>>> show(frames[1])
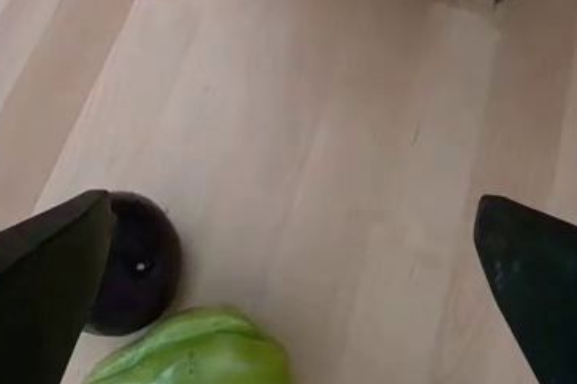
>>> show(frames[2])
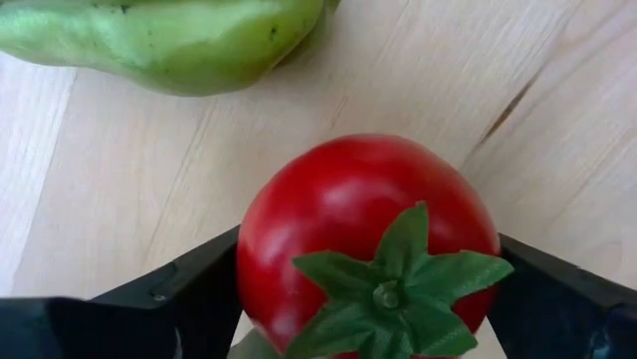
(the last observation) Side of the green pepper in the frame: left.
